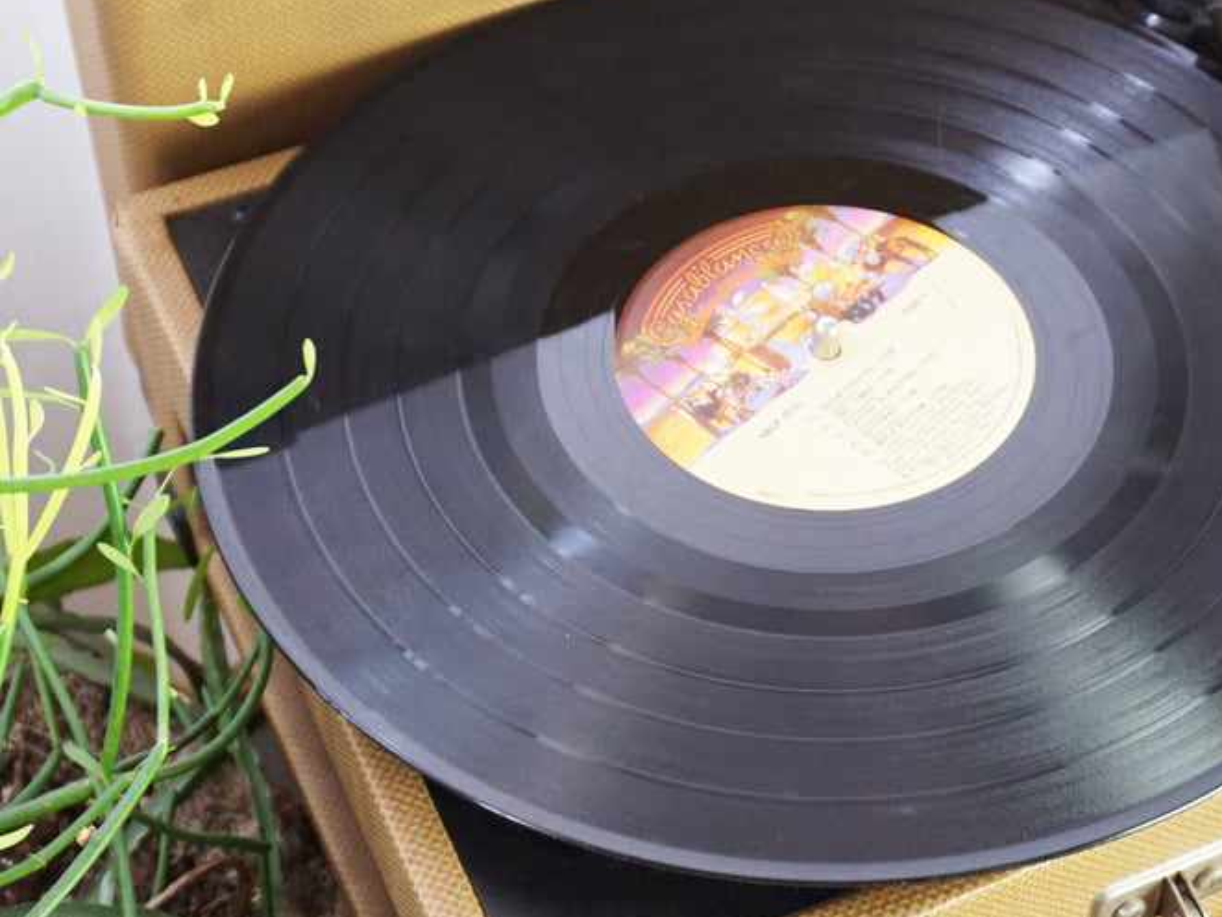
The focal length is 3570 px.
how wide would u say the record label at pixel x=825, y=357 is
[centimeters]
10.0 centimeters, roughly.
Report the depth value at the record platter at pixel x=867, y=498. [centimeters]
It's roughly 82.8 centimeters from the lens.
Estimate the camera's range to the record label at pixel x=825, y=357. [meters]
Its depth is about 0.866 meters.
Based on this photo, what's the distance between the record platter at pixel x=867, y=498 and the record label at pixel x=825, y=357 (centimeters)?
Roughly 5.1 centimeters in a straight line.
